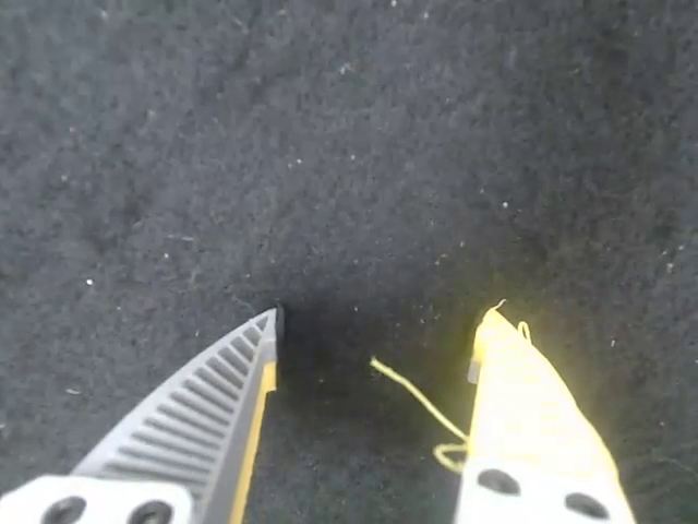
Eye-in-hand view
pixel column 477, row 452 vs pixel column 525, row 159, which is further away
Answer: As for pixel column 477, row 452 and pixel column 525, row 159, the farther away is pixel column 525, row 159.
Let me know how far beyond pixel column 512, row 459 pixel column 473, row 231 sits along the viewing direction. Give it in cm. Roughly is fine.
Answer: Compared with pixel column 512, row 459, pixel column 473, row 231 is farther from the lens by 5 centimetres.
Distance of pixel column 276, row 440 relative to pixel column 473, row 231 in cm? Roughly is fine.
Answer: The vector from pixel column 473, row 231 to pixel column 276, row 440 has a length of 8 centimetres.
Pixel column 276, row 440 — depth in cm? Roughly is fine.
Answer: Pixel column 276, row 440 lies at roughly 15 centimetres from the camera.
